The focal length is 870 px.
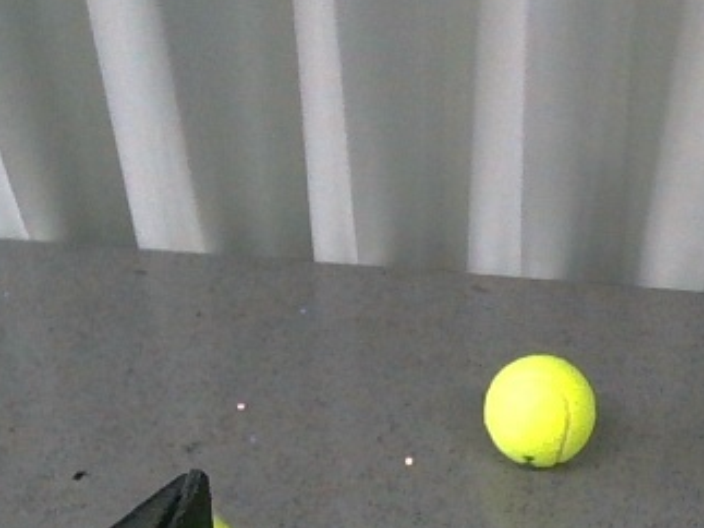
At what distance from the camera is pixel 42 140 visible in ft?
2.72

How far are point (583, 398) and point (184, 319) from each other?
33.4cm

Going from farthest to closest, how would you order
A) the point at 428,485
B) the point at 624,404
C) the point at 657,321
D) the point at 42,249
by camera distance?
the point at 42,249 → the point at 657,321 → the point at 624,404 → the point at 428,485

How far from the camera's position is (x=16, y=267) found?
0.79m

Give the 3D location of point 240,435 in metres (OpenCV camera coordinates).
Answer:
(-0.070, 0.111, 0.570)

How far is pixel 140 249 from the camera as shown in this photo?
32.23 inches

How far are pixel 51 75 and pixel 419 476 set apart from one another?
49.9cm

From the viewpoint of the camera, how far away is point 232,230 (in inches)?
32.54

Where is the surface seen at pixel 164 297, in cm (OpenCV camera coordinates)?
(-15.0, 2.9, 73.6)

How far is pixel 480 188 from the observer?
73.0 centimetres

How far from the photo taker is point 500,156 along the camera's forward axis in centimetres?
70.9

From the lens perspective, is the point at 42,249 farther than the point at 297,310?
Yes

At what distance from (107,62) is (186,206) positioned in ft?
0.44

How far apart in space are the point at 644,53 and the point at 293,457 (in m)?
0.40

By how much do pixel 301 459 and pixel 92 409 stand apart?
0.15 meters

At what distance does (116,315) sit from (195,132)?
171mm

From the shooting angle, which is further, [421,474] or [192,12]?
[192,12]

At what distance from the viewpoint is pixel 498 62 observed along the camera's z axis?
67.3 cm

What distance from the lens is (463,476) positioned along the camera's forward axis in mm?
522

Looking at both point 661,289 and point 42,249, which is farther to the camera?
point 42,249

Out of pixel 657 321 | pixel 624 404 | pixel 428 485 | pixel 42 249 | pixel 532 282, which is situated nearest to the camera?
pixel 428 485

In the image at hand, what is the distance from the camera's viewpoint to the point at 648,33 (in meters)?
0.65

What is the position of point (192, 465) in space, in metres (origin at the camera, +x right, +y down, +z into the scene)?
(-0.096, 0.124, 0.543)
